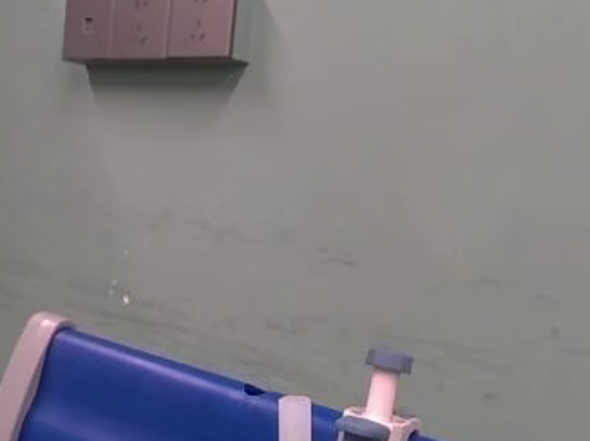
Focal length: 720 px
Q: Which of these two is further from the camera: the spot at pixel [11, 250], the spot at pixel [270, 123]?
A: the spot at pixel [11, 250]
Q: In this picture, how far from the camera is the spot at pixel [194, 347]?
A: 32.0 inches
Q: What's the range from the camera to the spot at pixel [587, 427]?
A: 23.9 inches
Q: How far is the spot at pixel [152, 273] located from the spot at pixel [176, 22]?
A: 11.5 inches
Q: The spot at pixel [371, 253] closer than the spot at pixel [152, 273]?
A: yes
Q: what's the real distance the spot at pixel [11, 250] to the spot at pixel [270, 123]
A: 17.8 inches
